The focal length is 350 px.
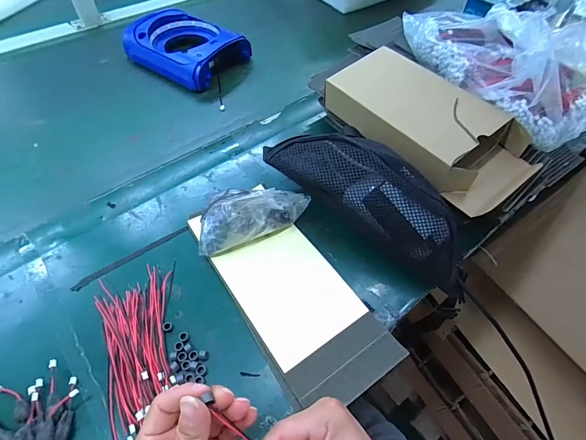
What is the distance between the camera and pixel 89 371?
14.30 inches

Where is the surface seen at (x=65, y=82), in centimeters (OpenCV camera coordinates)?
(-45.9, -27.7, 69.9)

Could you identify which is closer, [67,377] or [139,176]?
[67,377]

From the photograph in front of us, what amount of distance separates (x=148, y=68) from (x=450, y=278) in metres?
0.670

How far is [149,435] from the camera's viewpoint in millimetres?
247

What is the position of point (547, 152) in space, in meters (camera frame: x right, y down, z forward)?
(0.329, -0.087, 0.447)

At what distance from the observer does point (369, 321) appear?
397 millimetres

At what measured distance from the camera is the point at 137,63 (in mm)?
705

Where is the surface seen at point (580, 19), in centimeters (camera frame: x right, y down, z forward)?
(48.4, -33.7, 58.3)

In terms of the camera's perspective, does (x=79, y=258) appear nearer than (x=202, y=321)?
No

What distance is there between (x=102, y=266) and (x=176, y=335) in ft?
0.463

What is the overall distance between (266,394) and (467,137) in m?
0.382

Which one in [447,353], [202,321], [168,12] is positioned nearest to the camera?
[202,321]

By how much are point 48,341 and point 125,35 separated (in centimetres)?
59.5

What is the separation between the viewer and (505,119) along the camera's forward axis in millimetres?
444

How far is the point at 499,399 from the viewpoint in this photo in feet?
2.314

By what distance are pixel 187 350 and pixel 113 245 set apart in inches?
7.18

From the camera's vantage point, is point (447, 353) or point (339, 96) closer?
point (339, 96)

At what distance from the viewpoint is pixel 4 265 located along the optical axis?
436mm

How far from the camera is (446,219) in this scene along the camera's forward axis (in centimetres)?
39.4

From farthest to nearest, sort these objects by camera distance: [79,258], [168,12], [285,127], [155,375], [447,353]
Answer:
[447,353] → [168,12] → [285,127] → [79,258] → [155,375]

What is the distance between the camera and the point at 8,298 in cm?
41.1

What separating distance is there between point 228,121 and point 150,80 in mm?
221
